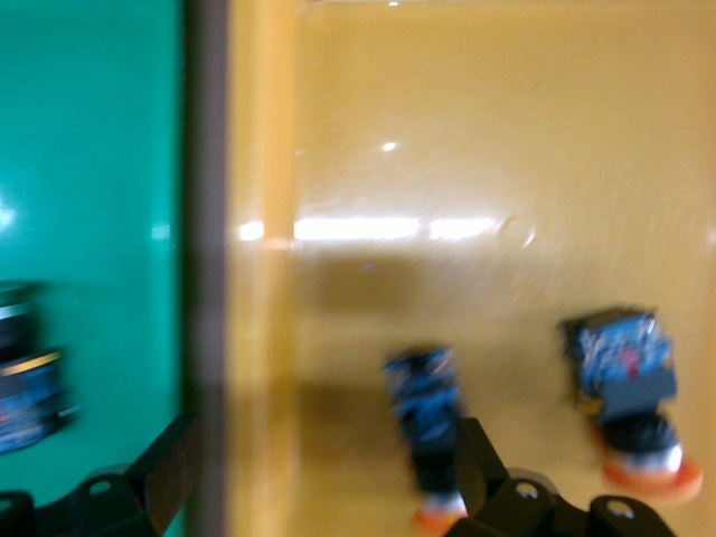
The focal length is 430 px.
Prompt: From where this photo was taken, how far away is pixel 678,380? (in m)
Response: 0.214 metres

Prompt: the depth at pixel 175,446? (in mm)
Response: 128 millimetres

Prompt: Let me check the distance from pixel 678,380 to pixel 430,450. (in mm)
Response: 133 millimetres

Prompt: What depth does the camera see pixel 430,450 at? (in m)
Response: 0.187 metres

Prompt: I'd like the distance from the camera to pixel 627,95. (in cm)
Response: 20.7 centimetres

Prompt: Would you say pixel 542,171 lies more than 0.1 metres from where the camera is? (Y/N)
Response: Y

